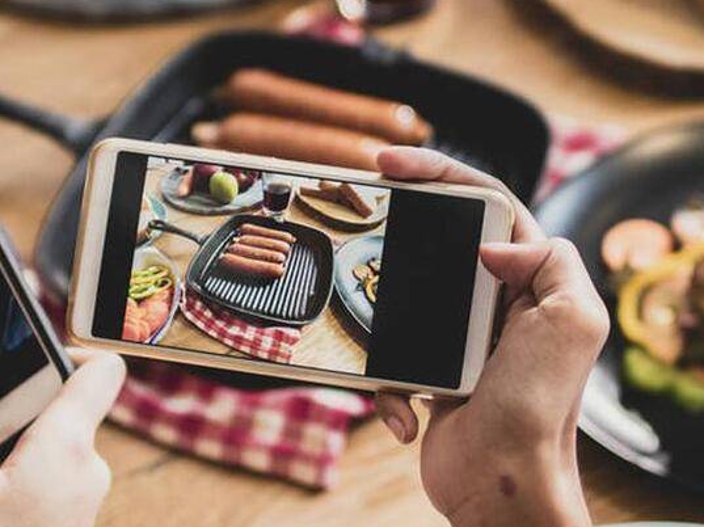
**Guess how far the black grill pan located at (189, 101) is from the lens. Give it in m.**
1.063

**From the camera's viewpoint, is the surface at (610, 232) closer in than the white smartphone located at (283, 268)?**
No

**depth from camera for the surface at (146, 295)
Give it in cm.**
78.4

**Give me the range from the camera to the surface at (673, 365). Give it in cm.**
92.7

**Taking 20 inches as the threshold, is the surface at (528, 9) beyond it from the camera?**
Yes

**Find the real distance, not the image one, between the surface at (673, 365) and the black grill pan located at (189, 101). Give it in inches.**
12.3

